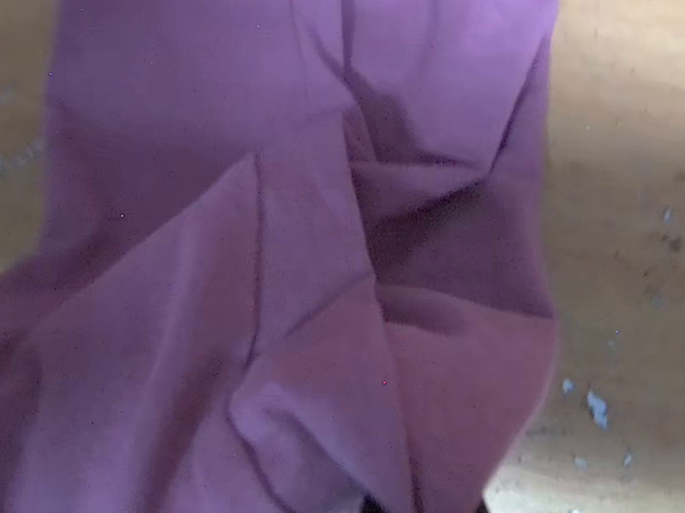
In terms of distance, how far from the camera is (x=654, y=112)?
0.196m

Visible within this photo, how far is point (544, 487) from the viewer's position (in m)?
0.190

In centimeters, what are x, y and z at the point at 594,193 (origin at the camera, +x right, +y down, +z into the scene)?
(9.0, -2.1, 19.5)

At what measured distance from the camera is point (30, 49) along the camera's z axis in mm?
207

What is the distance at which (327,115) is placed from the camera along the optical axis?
7.67 inches

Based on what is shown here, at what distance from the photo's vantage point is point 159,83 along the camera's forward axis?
0.202 m

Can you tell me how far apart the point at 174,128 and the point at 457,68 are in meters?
0.099

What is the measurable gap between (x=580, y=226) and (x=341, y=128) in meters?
0.089

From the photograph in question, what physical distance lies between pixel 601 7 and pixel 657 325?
0.360 feet

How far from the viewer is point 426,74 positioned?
0.192 meters

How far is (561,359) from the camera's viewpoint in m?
0.192

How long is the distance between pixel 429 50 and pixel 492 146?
0.039 meters

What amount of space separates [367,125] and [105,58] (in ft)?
0.310

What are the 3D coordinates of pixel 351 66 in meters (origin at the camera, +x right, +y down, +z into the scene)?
(0.004, -0.062, 0.195)

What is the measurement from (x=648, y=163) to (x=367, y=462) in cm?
15.9

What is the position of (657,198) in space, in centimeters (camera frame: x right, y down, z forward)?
(11.3, -1.9, 19.4)

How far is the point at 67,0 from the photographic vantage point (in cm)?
20.7

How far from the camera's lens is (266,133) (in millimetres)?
199
